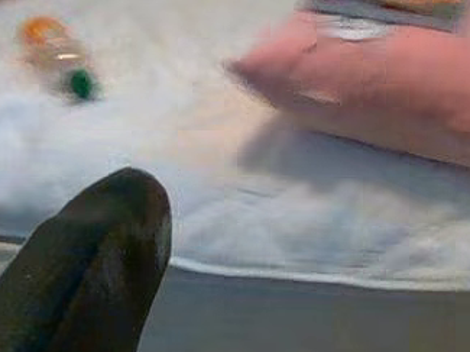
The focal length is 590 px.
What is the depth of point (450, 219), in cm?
51.7
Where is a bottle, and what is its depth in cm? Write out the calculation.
Location: (51, 51)
Edge pixels: (42, 75), (78, 44)
Apparent span = sqrt((78 - 42)**2 + (75 - 44)**2) = 48 px
True span ~ 5.4 cm
Depth = focal length * true span / apparent span = 590 * 5.4 / 48 = 66.4 cm
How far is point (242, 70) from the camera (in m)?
0.507
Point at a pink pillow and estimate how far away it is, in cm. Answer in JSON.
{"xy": [430, 94], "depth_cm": 48.2}
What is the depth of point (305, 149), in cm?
57.5
